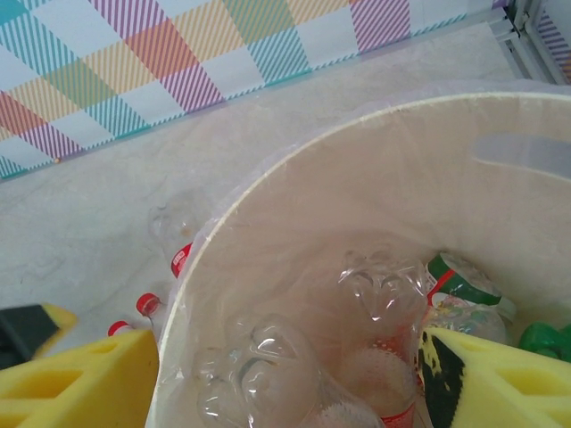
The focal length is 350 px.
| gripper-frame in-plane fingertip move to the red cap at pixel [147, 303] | 7.5 inches left, 10.0 inches down |
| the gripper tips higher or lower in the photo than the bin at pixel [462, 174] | Lower |
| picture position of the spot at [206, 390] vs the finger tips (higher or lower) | Lower |
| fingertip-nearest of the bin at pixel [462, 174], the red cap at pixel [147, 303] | The bin |
